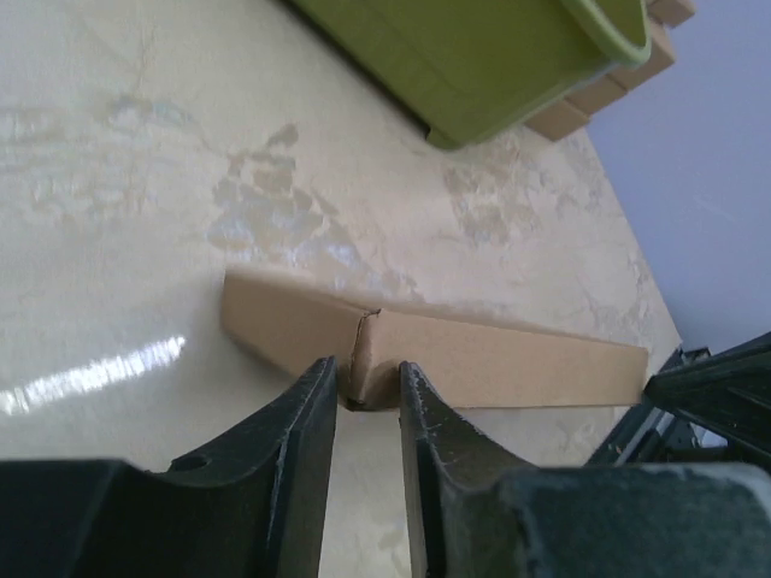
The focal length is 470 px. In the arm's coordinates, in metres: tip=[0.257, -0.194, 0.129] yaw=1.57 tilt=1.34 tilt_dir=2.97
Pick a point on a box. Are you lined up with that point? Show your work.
Box: pixel (506, 355)
Going straight down, the gripper lands at: (367, 370)
Offset right in the image ≈ 0.064 m
Offset up in the image ≈ 0.016 m
Image right, in the arm's axes = (cos(yaw), sin(yaw)) = (cos(1.57), sin(1.57)) = (0.001, 1.000)
Image up, in the arm's axes = (-sin(yaw), cos(yaw)) = (-1.000, 0.001)
Move = offset right * image right + offset up * image up = 0.064 * (0.001, 1.000) + 0.016 * (-1.000, 0.001) = (-0.016, 0.064) m
Target = tip + move = (0.257, -0.194) + (-0.016, 0.064) = (0.241, -0.130) m
Distance to move = sqrt((-0.016)^2 + 0.064^2) = 0.066 m
Lined up (within 0.02 m)? 0.066 >= 0.02, so no
